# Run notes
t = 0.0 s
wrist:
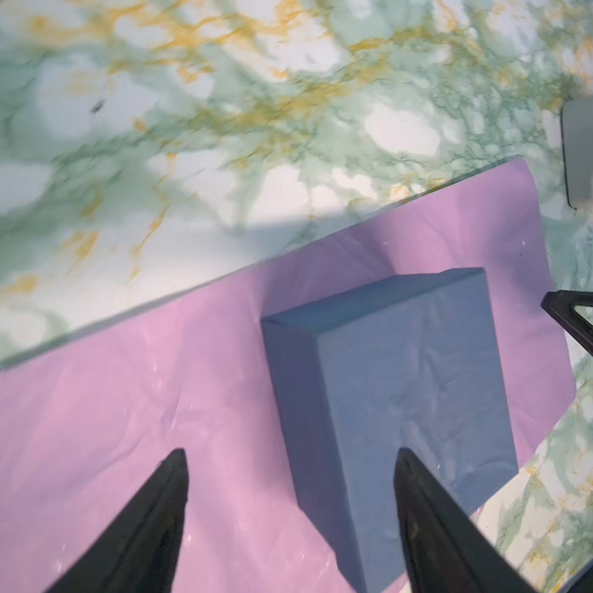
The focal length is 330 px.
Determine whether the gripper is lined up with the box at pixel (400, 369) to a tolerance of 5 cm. No.
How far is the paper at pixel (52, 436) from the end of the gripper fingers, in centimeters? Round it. Estimated at 14 cm.
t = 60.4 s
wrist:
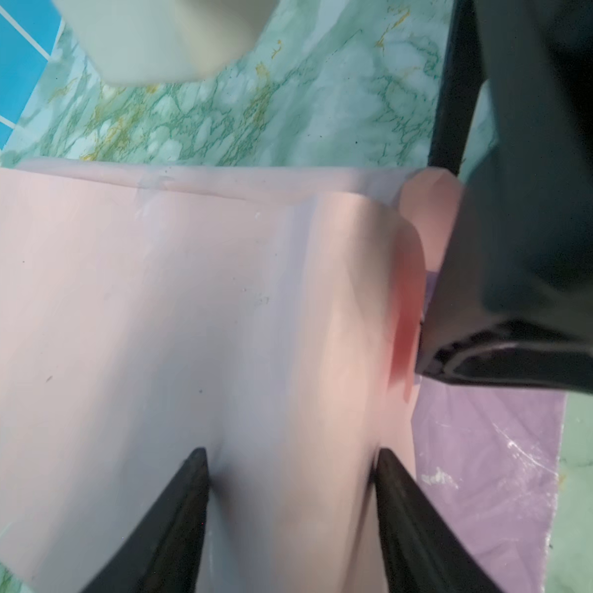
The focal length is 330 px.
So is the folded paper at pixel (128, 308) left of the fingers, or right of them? Left, as far as I can tell.
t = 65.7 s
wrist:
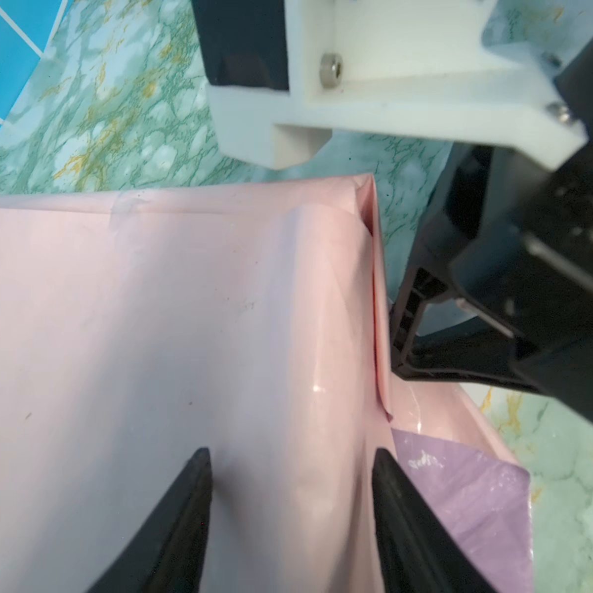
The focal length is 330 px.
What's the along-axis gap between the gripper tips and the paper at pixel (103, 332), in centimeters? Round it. About 4 cm along the axis.
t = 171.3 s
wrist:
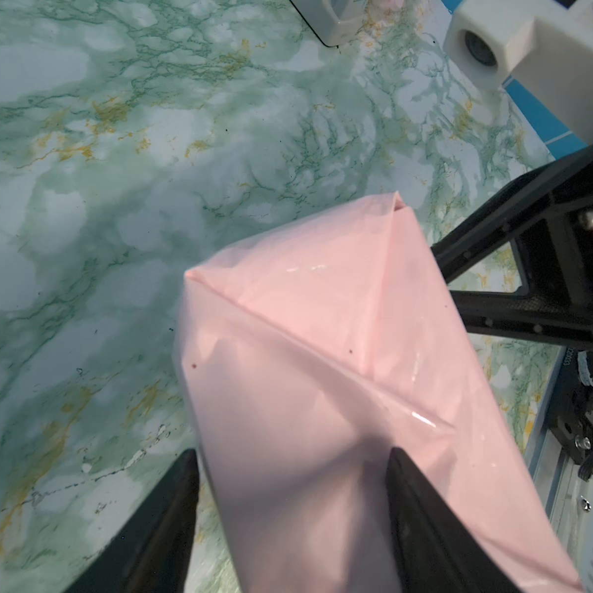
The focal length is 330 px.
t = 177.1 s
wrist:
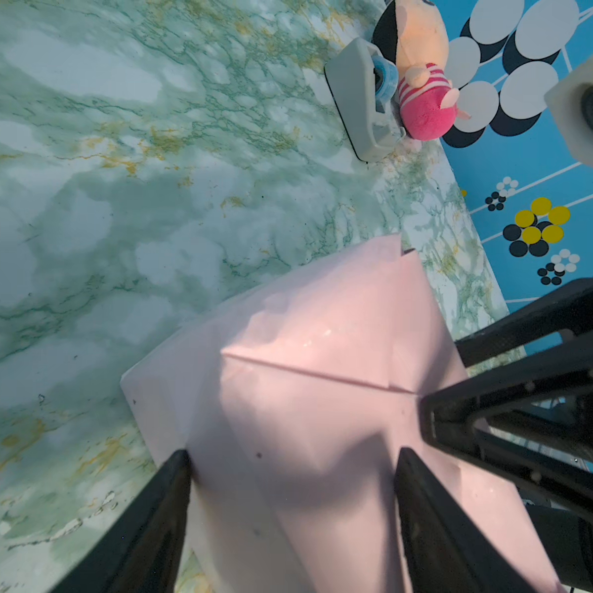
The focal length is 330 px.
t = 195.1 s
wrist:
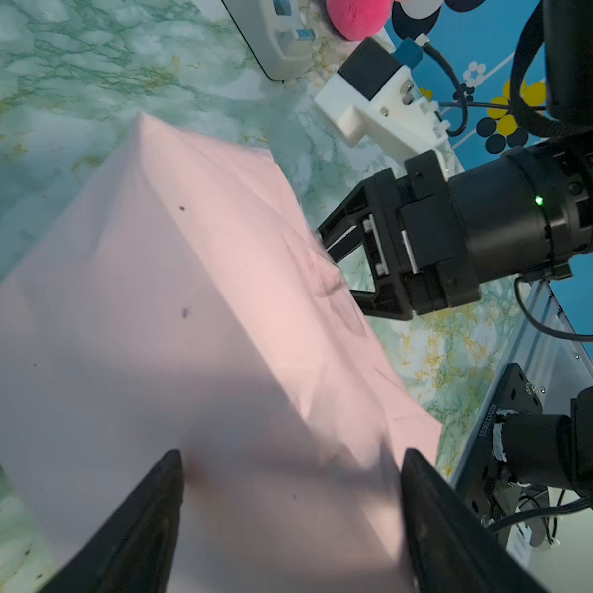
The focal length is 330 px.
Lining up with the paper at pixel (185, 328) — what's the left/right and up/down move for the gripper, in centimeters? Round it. 3 cm to the left and 4 cm up, then it's aligned.
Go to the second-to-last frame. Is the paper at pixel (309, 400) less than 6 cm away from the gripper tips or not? Yes.
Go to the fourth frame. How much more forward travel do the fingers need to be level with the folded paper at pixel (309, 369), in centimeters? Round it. Around 1 cm to go.
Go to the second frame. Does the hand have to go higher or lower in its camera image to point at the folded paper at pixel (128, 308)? Go up to aim at the folded paper at pixel (128, 308).
